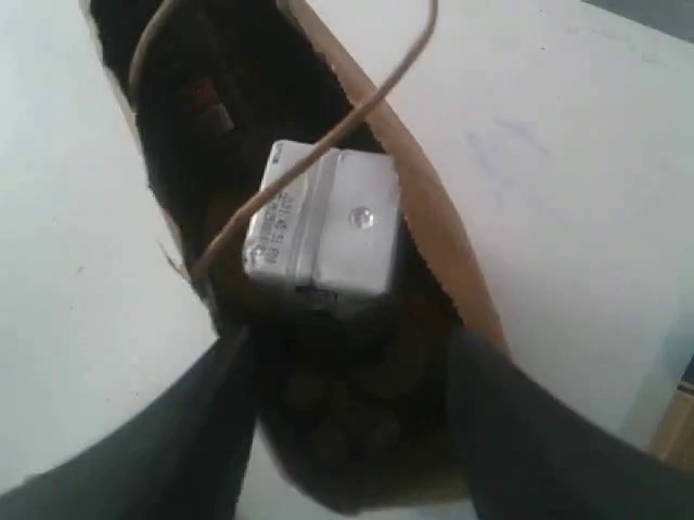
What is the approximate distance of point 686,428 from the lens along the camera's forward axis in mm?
353

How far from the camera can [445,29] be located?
528mm

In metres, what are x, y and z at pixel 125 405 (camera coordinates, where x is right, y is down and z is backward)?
(-0.159, 0.123, -0.390)

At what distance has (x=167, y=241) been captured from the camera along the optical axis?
1.465ft

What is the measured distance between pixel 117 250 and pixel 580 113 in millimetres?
416

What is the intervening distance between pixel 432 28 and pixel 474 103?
9.2 cm

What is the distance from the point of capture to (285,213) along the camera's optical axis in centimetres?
15.5

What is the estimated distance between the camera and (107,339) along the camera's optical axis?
0.412m

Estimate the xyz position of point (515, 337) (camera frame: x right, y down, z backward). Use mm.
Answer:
(125, 75, -396)

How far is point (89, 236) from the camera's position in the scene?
452 mm

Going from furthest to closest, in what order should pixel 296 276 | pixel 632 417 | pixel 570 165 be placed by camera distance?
pixel 570 165 → pixel 632 417 → pixel 296 276

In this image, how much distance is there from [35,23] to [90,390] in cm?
40.2

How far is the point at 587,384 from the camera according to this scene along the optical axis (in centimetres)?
37.9

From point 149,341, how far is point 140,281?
2.05 inches

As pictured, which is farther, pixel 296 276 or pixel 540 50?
pixel 540 50

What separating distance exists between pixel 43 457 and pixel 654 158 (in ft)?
1.717

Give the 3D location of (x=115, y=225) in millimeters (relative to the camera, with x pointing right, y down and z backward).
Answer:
(-195, -9, -455)

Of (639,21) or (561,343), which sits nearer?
(561,343)

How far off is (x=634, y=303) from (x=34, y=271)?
1.548 ft

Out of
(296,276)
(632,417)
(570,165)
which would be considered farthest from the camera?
(570,165)

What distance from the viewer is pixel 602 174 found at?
1.473ft

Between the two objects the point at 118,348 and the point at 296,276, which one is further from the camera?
the point at 118,348

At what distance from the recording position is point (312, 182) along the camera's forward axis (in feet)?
0.523
